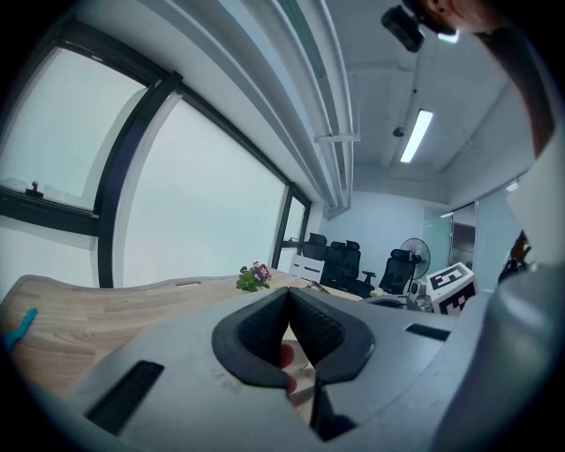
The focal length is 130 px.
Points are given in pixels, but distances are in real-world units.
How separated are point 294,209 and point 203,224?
1519 millimetres

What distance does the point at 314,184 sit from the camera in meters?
1.92

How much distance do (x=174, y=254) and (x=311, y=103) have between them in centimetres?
142.0

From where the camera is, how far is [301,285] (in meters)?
0.83

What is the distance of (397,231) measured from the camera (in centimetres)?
256.0

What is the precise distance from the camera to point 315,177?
196.7cm

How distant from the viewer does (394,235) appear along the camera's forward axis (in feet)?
8.48

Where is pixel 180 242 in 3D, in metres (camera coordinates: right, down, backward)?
(-0.699, 0.122, -0.762)

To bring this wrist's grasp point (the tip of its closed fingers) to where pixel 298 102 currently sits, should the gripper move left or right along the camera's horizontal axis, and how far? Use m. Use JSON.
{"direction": "right", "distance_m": 0.102}

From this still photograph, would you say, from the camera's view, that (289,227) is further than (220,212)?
Yes

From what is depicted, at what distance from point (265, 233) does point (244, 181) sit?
68.0 centimetres

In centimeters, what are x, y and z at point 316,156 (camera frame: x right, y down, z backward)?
(39.0, -81.8, -148.4)

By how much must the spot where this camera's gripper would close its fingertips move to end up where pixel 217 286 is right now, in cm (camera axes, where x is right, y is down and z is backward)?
(-32.4, 24.3, -45.0)

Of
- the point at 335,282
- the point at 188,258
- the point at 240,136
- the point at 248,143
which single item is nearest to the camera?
the point at 188,258

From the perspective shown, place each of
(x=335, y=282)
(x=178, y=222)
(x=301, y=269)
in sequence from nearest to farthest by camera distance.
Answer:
(x=178, y=222) → (x=301, y=269) → (x=335, y=282)

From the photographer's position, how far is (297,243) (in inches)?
91.82

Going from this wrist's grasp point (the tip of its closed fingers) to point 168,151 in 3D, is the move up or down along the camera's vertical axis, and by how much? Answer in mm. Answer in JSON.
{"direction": "up", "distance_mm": 488}

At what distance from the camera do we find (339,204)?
311.4 cm

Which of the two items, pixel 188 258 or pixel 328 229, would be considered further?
pixel 328 229

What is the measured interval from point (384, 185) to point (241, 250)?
3.62 m

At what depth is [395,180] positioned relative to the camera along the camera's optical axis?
9.034ft

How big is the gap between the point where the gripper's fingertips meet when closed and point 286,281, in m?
0.82

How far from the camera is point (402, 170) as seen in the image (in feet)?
8.85

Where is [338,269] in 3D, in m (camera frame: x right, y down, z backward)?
(0.810, 0.679, -1.845)

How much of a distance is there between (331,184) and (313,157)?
77.1 centimetres

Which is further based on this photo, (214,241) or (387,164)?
(387,164)

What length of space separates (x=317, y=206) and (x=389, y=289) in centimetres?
189.3
